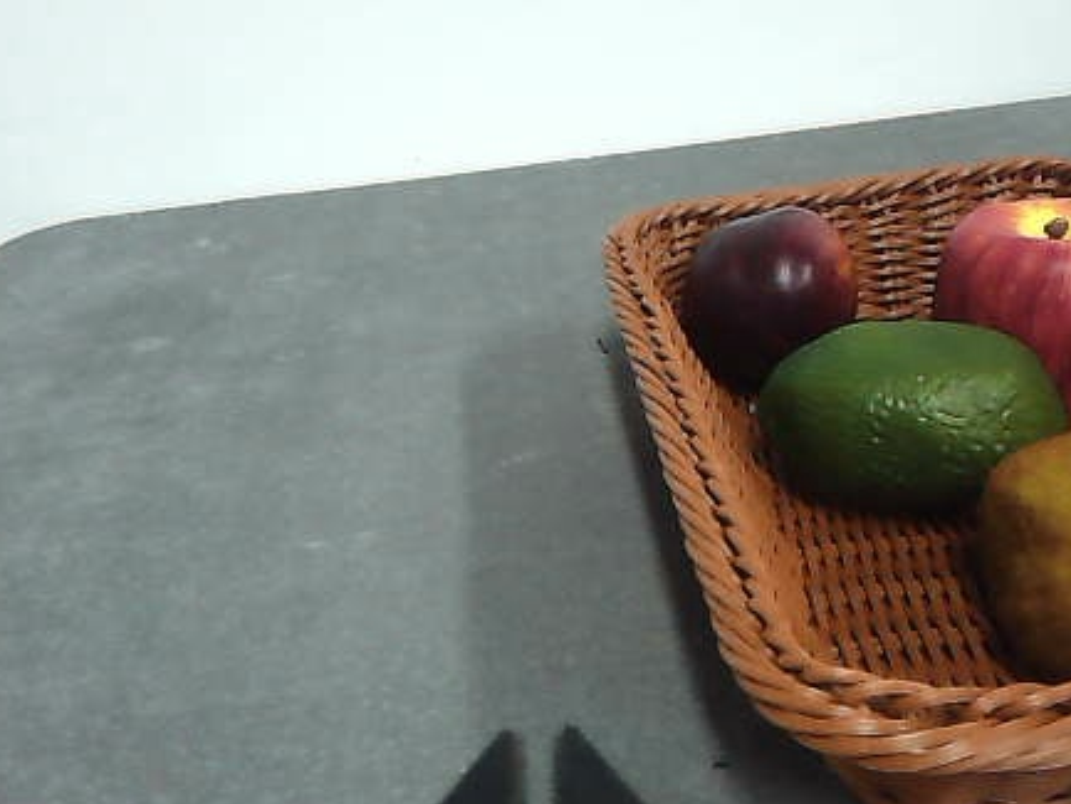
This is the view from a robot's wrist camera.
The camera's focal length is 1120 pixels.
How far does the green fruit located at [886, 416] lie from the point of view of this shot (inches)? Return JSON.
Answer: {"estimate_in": 12.1}
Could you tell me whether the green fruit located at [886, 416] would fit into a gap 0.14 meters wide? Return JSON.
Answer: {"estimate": true}
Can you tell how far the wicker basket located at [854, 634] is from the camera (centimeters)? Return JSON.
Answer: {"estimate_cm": 29.4}
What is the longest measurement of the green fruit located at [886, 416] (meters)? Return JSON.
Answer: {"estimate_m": 0.083}
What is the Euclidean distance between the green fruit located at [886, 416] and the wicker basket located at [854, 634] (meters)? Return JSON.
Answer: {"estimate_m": 0.061}
